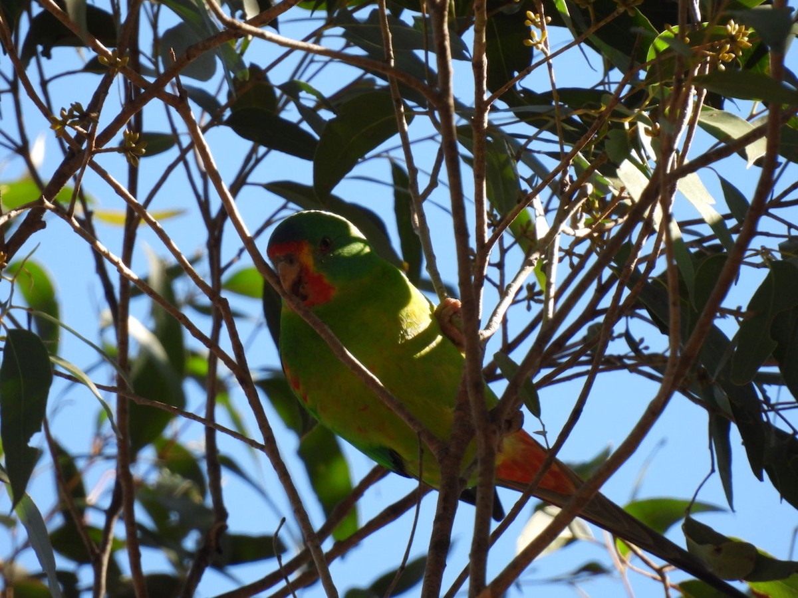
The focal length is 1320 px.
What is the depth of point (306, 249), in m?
0.513
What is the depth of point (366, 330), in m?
0.482
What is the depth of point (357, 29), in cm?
45.0
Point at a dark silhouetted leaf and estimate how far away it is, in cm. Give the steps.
Position in the image: (352, 138)
Endpoints: (312, 186), (388, 93)
Size in pixels = sqrt((388 - 312)**2 + (186 - 93)**2) = 120 px
True size ~ 4.0 cm
Depth = focal length * true size / size in pixels = 1320 * 4.0 / 120 = 44.0 cm
